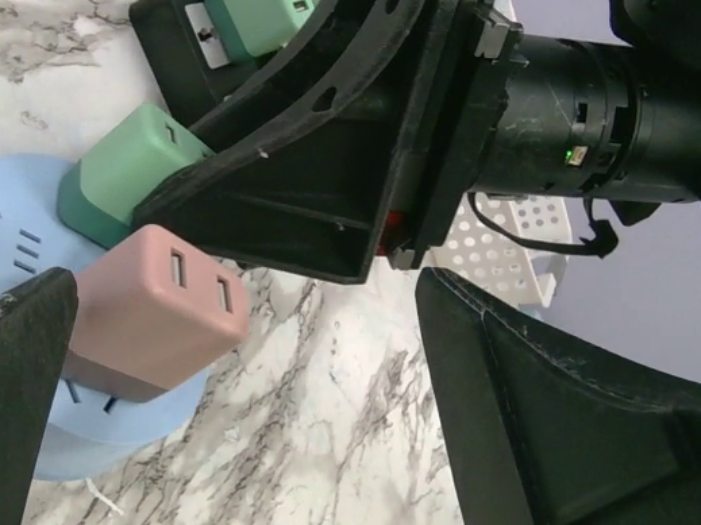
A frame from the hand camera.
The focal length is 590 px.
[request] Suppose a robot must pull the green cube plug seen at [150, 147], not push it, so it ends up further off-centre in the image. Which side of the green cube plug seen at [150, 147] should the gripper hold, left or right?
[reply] left
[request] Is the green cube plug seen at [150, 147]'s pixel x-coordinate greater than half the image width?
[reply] no
